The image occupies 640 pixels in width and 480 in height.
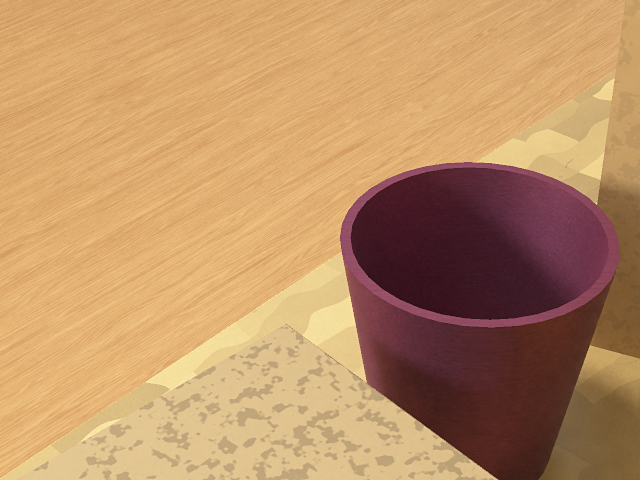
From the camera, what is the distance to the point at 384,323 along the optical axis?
329mm

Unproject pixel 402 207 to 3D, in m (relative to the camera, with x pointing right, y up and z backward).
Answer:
(0.025, 0.010, -0.372)

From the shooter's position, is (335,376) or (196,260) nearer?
(335,376)

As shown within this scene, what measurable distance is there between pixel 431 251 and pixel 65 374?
1.15m

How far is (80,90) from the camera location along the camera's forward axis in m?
2.03

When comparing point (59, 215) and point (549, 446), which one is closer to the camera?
point (549, 446)

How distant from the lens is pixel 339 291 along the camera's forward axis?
454mm

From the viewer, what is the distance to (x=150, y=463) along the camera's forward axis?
289 millimetres

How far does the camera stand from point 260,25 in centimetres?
220.4

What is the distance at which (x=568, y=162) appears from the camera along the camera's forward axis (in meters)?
0.52

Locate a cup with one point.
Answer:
[479, 271]

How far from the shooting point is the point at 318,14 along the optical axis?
223.5cm

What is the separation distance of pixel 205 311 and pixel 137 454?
127.6 cm

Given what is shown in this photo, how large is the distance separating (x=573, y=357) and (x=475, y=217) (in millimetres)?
62

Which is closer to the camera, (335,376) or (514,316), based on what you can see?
(335,376)

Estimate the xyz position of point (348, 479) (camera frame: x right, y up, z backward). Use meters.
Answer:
(0.007, -0.055, -0.283)

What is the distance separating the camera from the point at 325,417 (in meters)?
0.30

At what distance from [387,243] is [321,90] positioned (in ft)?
5.43
